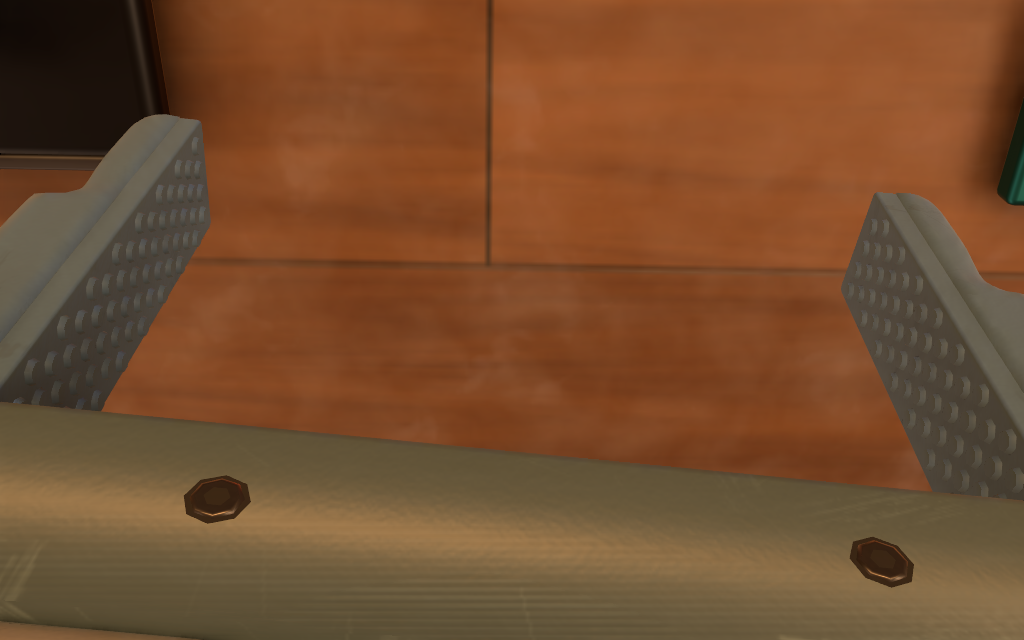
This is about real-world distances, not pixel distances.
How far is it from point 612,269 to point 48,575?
41.8cm

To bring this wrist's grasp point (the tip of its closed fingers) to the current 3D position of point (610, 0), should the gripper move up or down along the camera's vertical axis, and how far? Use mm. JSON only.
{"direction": "up", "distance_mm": 117}

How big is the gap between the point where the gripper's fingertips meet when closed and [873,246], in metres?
0.056

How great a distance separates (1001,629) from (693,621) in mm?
23

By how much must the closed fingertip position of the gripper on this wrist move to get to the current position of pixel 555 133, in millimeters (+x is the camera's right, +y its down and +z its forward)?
(16, -66, 274)

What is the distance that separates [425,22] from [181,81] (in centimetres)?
11.3

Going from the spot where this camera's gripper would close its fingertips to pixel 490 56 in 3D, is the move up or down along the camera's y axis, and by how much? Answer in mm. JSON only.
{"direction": "up", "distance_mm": 97}

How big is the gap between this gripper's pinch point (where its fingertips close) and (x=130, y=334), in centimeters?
6.8

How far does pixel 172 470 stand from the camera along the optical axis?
0.240ft

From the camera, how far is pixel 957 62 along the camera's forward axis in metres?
0.421

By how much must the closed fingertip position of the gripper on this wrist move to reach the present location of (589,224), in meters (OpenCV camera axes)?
(0.033, -0.027, 0.297)

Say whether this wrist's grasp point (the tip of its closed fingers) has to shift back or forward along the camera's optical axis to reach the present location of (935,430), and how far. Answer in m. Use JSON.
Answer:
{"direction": "back", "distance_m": 0.035}

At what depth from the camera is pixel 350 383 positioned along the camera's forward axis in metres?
0.506

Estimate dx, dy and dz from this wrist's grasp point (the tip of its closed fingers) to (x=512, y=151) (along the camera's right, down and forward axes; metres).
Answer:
(-0.004, -0.059, 0.279)

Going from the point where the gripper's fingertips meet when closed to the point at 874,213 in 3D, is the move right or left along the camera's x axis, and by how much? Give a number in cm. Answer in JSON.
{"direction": "right", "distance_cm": 5.6}

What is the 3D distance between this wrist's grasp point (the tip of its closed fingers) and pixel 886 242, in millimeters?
57

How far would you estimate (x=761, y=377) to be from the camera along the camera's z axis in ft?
1.652

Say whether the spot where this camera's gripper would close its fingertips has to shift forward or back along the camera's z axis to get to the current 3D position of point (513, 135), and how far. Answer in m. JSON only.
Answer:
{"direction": "forward", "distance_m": 0.275}

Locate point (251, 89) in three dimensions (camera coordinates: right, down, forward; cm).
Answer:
(-11.7, -10.3, 42.7)

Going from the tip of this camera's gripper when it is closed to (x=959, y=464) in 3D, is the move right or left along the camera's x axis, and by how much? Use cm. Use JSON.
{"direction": "right", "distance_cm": 5.3}
